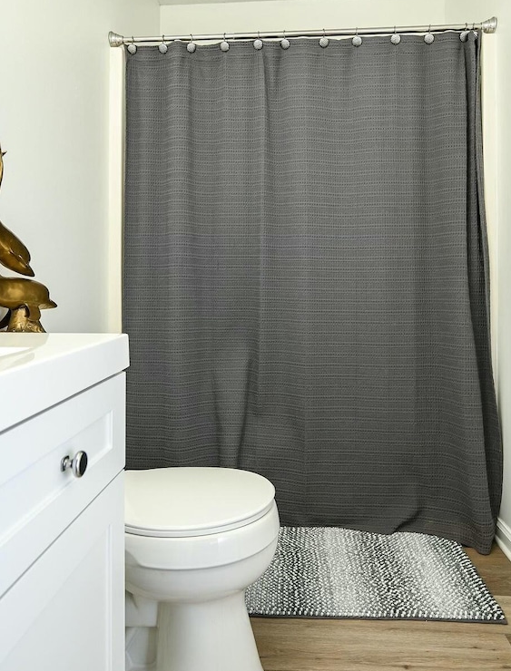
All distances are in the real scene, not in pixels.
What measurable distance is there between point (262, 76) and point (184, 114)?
0.32m

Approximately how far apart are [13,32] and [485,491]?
6.64ft

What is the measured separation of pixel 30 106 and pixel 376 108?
1.24 metres

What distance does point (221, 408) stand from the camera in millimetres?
2358

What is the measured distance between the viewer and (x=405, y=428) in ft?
7.55

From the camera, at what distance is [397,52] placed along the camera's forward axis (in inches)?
89.0

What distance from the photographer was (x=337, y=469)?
2.32 meters

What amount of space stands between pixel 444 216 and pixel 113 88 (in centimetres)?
133

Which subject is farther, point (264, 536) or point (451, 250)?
point (451, 250)

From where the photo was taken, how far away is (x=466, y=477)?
2.19 meters

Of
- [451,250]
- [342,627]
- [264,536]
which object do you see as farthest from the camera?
[451,250]

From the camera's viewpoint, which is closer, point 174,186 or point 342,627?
point 342,627

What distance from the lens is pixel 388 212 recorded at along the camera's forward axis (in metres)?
2.28

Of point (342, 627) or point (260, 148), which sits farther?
point (260, 148)

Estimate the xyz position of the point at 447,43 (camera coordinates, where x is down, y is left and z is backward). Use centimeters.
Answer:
(-106, -70, -222)

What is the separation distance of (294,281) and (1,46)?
122cm

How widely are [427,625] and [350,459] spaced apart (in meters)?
0.70

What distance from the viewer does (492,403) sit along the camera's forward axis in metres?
2.21

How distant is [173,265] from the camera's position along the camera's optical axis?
7.60 ft

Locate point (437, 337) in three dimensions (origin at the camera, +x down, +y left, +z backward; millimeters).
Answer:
(8, -673, -2281)

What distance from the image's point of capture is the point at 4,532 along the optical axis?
618 millimetres

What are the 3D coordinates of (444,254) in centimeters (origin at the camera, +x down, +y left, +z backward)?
(-30, -69, -224)

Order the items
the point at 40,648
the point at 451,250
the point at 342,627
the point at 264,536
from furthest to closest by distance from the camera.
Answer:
the point at 451,250 → the point at 342,627 → the point at 264,536 → the point at 40,648
